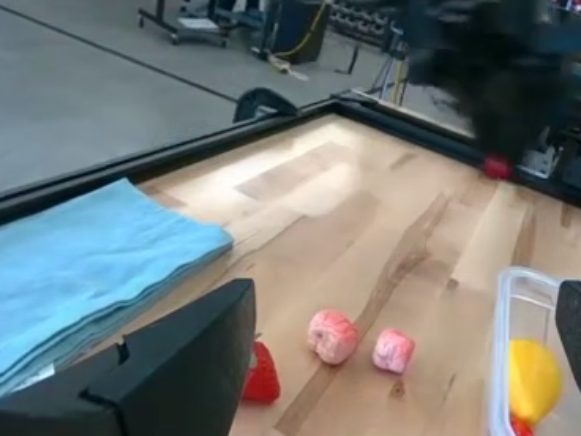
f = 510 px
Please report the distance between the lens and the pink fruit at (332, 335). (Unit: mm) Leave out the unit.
314

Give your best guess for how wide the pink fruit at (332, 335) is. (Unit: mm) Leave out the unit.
32

